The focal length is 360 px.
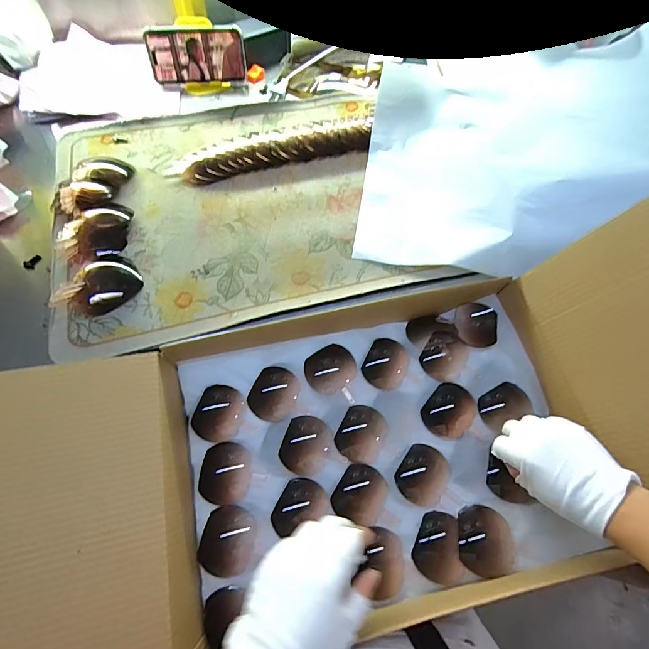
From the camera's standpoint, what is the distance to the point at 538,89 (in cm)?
57.9

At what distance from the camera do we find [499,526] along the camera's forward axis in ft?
1.333

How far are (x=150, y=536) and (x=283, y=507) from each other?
152mm

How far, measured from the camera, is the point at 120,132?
570 mm

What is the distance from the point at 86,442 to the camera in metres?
0.341

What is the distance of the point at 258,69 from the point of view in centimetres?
65.0

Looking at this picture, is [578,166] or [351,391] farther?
[578,166]

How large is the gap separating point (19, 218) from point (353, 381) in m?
0.515

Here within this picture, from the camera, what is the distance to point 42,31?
2.154ft

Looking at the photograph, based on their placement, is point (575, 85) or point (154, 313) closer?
point (154, 313)

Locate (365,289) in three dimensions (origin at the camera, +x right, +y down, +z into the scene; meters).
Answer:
(0.051, -0.043, 0.451)

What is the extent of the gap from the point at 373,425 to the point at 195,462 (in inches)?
8.75

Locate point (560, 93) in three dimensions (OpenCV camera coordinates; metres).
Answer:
(0.378, -0.370, 0.579)

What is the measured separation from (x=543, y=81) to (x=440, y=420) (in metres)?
0.576

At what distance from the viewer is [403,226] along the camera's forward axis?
49.6 centimetres

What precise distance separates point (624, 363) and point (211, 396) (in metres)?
0.465

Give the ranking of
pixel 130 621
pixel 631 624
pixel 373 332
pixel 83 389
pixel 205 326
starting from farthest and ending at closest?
1. pixel 631 624
2. pixel 373 332
3. pixel 205 326
4. pixel 83 389
5. pixel 130 621

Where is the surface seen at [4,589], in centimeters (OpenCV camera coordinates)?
(-25.7, 21.3, 29.1)

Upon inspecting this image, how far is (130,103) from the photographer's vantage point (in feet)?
2.045

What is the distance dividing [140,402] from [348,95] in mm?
591

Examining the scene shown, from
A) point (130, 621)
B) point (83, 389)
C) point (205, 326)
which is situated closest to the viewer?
point (130, 621)

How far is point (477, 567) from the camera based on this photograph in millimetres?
399

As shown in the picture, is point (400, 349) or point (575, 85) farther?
point (575, 85)
